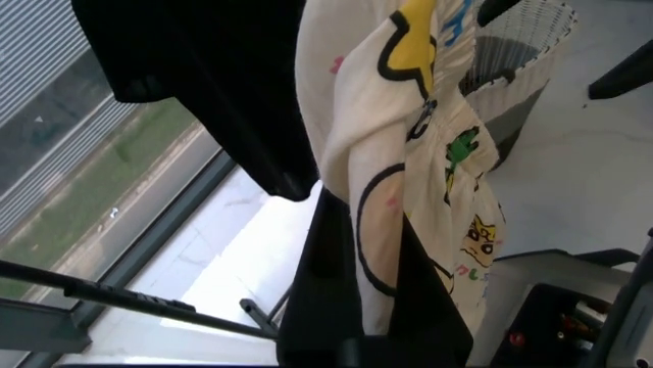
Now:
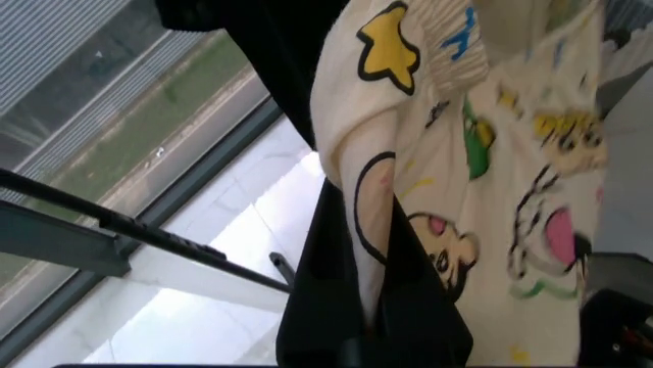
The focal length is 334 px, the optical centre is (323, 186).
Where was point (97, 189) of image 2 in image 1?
[43, 262]
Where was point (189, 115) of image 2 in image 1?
[142, 171]
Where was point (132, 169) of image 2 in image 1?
[83, 233]
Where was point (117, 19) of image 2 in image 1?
[60, 86]
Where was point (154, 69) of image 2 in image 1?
[102, 130]
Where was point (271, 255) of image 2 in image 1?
[242, 301]
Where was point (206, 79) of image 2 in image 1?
[157, 134]
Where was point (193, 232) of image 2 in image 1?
[158, 290]
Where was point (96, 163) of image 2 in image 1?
[42, 232]
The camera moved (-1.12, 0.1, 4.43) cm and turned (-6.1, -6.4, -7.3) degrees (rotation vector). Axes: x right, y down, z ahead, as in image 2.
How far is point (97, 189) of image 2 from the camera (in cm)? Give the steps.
Match in image 1: (43, 262)
Lens distortion: small
Corrected for the turn = (43, 262) rotated by (6.1, 6.4, 7.3) degrees = (100, 190)
Shift in x = 100 - 97 = 3 px, too small to triangulate
Depth ~ 143.4 cm
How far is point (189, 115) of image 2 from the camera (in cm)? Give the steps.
Match in image 1: (142, 171)
Lens distortion: small
Corrected for the turn = (142, 171) rotated by (6.1, 6.4, 7.3) degrees = (191, 117)
Shift in x = 191 - 189 = 2 px, too small to triangulate
Depth ~ 145.3 cm
